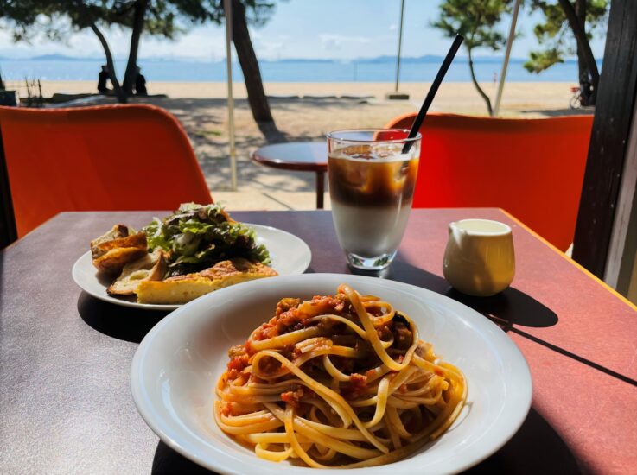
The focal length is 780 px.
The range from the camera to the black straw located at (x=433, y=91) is 670mm.
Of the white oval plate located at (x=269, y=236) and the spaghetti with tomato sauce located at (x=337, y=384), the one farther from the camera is the white oval plate.
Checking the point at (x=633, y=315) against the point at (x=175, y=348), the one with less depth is the point at (x=175, y=348).
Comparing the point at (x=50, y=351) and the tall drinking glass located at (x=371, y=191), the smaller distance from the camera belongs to the point at (x=50, y=351).
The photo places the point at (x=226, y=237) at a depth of 688mm.
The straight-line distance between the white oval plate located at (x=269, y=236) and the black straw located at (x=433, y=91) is 207mm.
